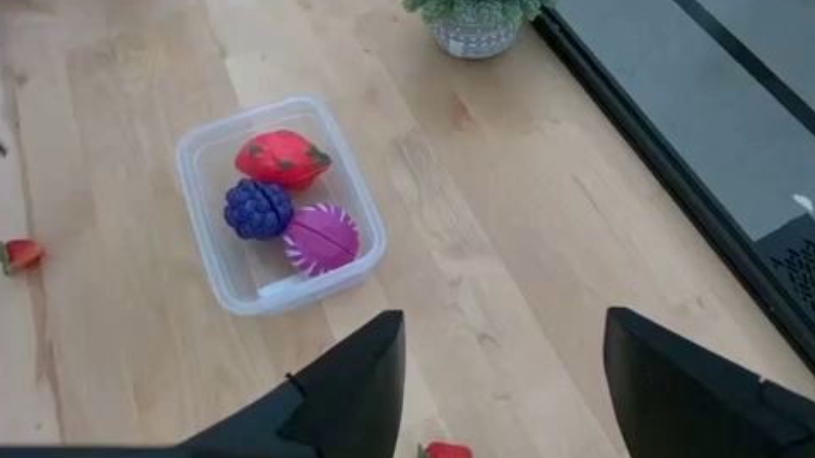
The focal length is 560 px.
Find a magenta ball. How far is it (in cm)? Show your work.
Pixel: (320, 234)
Opposite edges: (286, 250), (354, 225)
Span in the image = √((354 - 286)² + (250 - 225)²) = 72 px
Real span ≈ 5.1 cm
Distance = focal length × real span / span in the image = 560 × 5.1 / 72 = 39.7 cm
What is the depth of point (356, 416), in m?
0.070
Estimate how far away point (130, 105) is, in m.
0.512
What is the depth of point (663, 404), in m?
0.081
